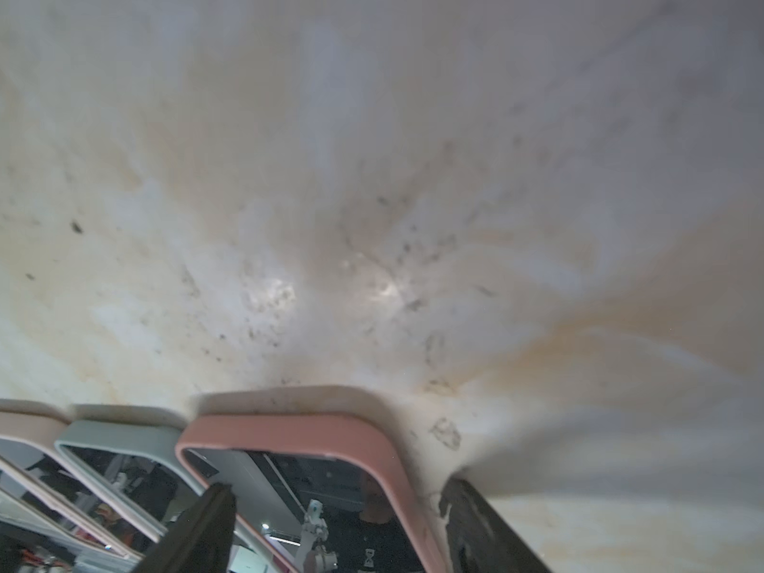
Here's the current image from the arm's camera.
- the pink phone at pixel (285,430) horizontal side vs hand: left
